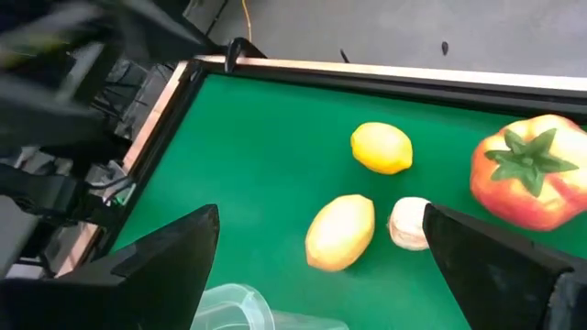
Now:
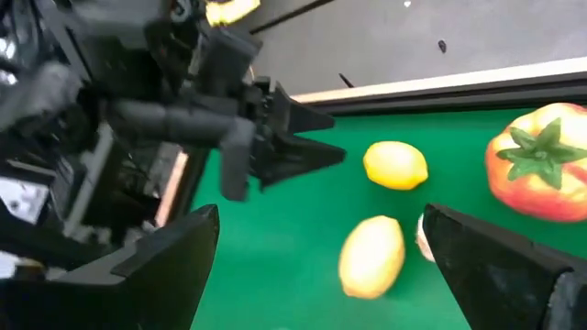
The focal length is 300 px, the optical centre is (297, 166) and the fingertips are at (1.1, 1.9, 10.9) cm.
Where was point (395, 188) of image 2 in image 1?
[376, 170]
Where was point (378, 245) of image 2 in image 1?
[349, 223]
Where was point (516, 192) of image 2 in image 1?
[495, 193]
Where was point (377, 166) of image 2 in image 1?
[364, 146]
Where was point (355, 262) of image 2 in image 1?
[323, 236]
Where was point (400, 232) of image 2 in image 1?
[373, 213]
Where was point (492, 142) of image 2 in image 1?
[484, 141]
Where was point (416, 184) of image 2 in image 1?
[399, 170]
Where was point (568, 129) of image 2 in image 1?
[559, 141]
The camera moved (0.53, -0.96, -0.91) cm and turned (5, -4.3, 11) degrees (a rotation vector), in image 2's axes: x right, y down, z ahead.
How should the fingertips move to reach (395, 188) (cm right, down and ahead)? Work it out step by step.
Same point in image 1: (376, 170)
Lens distortion: small
With the camera's turn undone = (376, 170) rotated by (-5, 4.3, -11) degrees = (403, 179)
Disparity in y = 179 - 188 = -9 px, too small to triangulate
Estimated depth ≈ 29.7 cm
Right of the camera = (x - centre x) · depth / focal length = (395 - 297) · 29.7 / 300 = 9.7 cm
Down from the camera = (y - centre y) · depth / focal length = (188 - 166) · 29.7 / 300 = 2.2 cm
Offset = (right, down, depth) - fingertips = (9.7, 2.2, 29.7) - (1.1, 1.9, 10.9) = (8.6, 0.3, 18.8) cm
Is that point where the fingertips would close? no
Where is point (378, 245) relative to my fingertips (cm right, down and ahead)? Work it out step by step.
Same point in image 1: (349, 223)
Lens distortion: small
With the camera's turn undone = (349, 223) rotated by (-5, 4.3, -11) degrees = (387, 238)
Disparity in x = 387 - 378 = 9 px, too small to triangulate
Estimated depth ≈ 26.9 cm
Right of the camera = (x - centre x) · depth / focal length = (378 - 297) · 26.9 / 300 = 7.3 cm
Down from the camera = (y - centre y) · depth / focal length = (245 - 166) · 26.9 / 300 = 7.1 cm
Offset = (right, down, depth) - fingertips = (7.3, 7.1, 26.9) - (1.1, 1.9, 10.9) = (6.2, 5.2, 16.0) cm
Is that point where the fingertips would close? no
